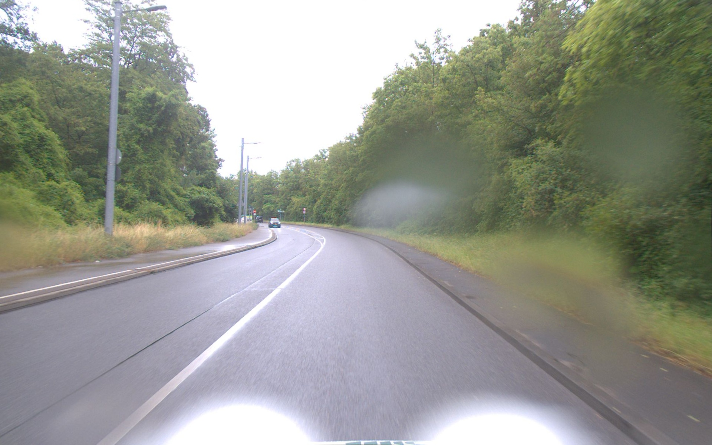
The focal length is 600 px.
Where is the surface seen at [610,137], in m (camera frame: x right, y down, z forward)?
(7.28, -2.26, 17.48)

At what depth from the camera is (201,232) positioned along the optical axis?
37168 millimetres

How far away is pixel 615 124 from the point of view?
17760 mm

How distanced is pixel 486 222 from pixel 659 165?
1876 cm

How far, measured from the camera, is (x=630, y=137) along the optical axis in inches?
599

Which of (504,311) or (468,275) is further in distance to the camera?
(468,275)

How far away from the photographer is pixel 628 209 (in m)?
12.2

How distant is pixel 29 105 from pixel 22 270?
77.8 feet

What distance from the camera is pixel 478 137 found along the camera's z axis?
29618 millimetres

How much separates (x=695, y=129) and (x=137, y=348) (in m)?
13.2

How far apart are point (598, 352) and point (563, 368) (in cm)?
78

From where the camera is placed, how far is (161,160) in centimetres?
3978

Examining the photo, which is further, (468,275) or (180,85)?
(180,85)

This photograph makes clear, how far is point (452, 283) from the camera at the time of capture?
1411 centimetres

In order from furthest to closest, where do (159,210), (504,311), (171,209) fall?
(171,209) > (159,210) > (504,311)

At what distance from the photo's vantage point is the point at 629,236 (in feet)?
39.6

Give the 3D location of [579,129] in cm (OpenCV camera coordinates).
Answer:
(729, -285, 2006)

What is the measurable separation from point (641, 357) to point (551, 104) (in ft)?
58.2

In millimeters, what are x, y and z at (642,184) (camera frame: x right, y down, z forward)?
(5653, -669, 12041)

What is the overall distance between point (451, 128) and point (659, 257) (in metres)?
30.0

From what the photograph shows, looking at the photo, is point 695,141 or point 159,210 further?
point 159,210

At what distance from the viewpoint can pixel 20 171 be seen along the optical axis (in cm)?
3158

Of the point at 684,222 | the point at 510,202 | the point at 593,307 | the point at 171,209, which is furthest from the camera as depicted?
the point at 171,209
